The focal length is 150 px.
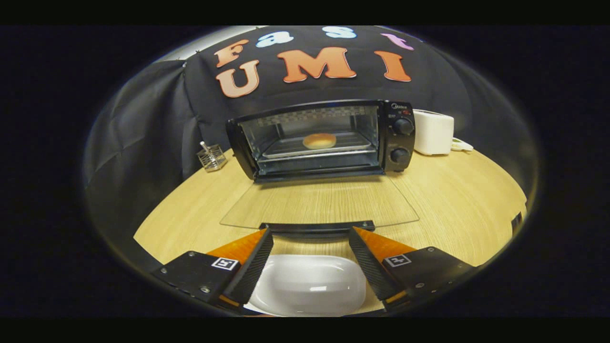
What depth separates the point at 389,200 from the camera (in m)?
0.248

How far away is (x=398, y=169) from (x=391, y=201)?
0.091 metres

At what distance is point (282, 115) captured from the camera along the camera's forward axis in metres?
0.277

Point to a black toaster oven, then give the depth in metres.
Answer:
(329, 139), 0.348 metres

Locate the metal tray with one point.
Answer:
[290,150]

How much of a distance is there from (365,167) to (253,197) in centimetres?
25.6

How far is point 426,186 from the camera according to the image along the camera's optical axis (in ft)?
0.819

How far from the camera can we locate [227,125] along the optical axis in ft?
0.953

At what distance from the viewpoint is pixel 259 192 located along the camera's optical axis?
34.9cm

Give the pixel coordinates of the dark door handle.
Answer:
[317,226]

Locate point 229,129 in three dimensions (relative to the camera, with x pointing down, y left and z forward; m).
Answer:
(-0.116, 0.179, 0.296)

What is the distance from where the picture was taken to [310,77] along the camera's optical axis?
58.0 cm

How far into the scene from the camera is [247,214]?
0.284 m

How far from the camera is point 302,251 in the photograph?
0.198 metres

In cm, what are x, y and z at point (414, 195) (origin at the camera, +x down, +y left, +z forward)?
(4.5, -20.0, 23.9)

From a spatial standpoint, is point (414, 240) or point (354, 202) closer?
point (414, 240)

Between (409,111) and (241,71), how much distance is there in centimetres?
81.5

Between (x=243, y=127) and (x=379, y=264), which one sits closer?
(x=379, y=264)

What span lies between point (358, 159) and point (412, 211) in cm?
16.5

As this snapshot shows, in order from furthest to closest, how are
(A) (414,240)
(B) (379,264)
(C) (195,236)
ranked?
(C) (195,236)
(A) (414,240)
(B) (379,264)

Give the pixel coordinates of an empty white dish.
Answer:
(310, 286)

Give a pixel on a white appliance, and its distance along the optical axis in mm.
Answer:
[432, 132], 305 mm

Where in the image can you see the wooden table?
[457,200]
